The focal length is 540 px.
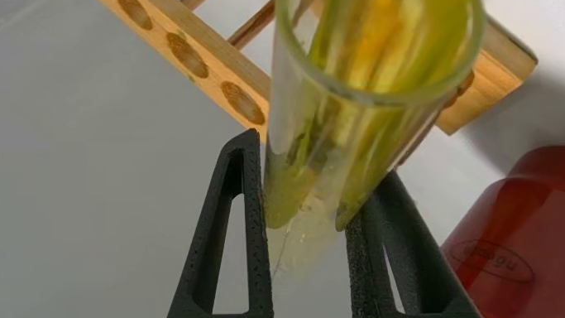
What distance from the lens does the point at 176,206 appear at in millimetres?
399

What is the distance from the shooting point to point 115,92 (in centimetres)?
41.2

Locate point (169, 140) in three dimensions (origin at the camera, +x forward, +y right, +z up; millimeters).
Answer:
(410, -87, 14)

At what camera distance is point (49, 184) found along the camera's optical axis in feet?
1.276

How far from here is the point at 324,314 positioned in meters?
0.397

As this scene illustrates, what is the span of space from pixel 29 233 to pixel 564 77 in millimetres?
349

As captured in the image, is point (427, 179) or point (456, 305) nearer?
point (456, 305)

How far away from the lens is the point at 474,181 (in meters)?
0.313

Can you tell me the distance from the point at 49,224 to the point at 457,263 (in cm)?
29.3

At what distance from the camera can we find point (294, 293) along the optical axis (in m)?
0.398

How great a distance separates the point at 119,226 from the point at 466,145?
0.811ft

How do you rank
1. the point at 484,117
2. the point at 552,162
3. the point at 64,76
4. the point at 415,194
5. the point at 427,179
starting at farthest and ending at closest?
the point at 64,76
the point at 415,194
the point at 427,179
the point at 484,117
the point at 552,162

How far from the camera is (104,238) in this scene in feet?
1.267

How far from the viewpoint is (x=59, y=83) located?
0.407 metres

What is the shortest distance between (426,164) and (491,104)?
110mm

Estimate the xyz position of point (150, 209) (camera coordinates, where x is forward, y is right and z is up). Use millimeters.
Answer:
(396, -100, -38)

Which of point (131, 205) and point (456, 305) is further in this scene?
point (131, 205)

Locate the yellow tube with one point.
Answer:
[377, 40]
